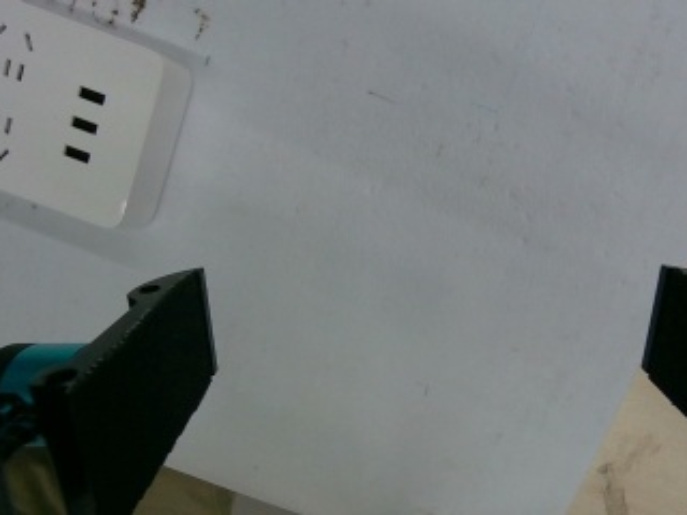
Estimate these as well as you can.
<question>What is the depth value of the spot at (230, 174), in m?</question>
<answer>0.249 m</answer>
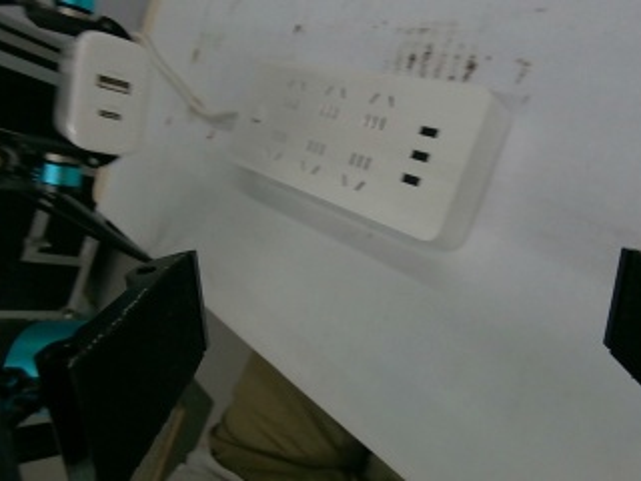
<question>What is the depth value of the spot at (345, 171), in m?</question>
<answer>0.274 m</answer>
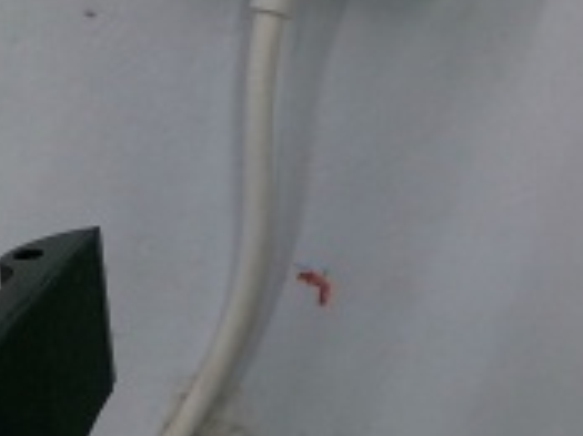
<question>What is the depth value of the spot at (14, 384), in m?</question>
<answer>0.079 m</answer>
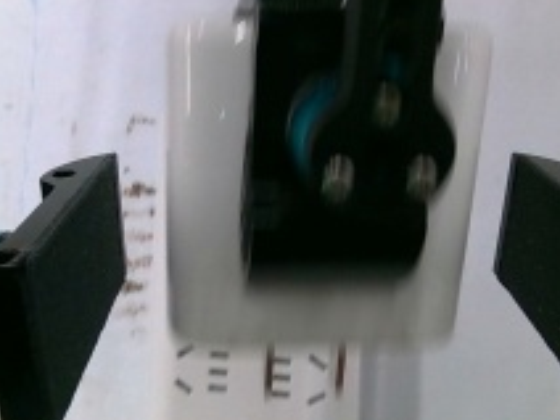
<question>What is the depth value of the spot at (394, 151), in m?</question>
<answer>0.112 m</answer>
